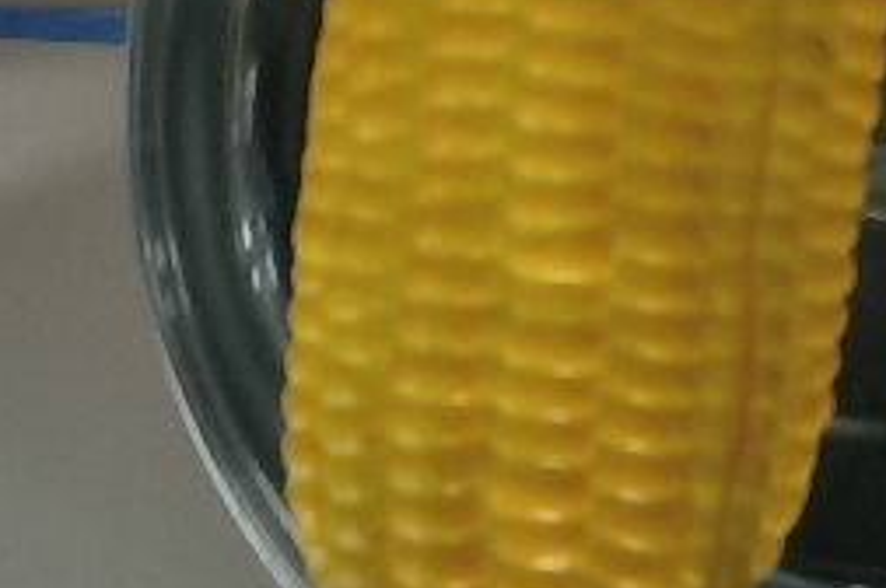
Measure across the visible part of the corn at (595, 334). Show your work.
True size ≈ 4.6 cm
Endpoints: (292, 294), (837, 367)
Size in pixels = √((837 − 292)² + (367 − 294)²) = 550 px
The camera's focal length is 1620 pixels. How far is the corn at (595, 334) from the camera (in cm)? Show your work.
Depth = focal length × true size / size in pixels = 1620 × 4.6 / 550 = 13.5 cm
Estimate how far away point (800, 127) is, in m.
0.129
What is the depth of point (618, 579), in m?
0.126
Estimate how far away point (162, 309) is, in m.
0.301
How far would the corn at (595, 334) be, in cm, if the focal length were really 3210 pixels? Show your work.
Depth = focal length × true size / size in pixels = 3210 × 4.6 / 550 = 26.8 cm
